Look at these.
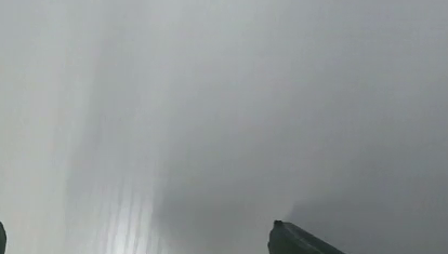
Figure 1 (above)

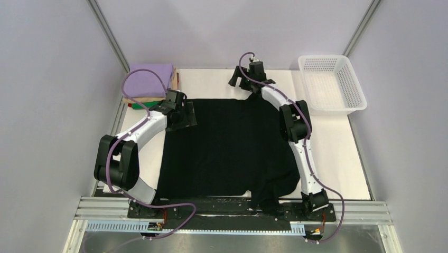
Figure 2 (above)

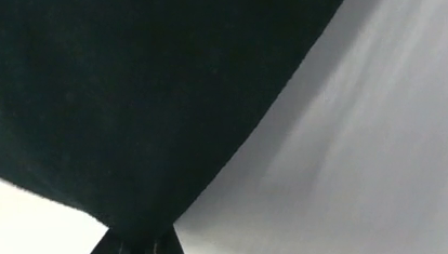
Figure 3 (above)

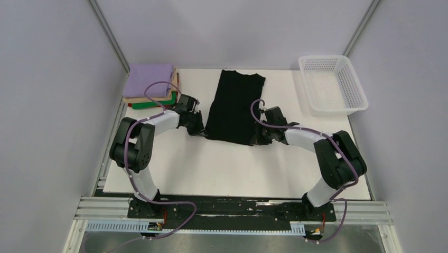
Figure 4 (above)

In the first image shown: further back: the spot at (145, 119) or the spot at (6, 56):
The spot at (6, 56)
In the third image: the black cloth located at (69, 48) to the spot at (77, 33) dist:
0.2 inches
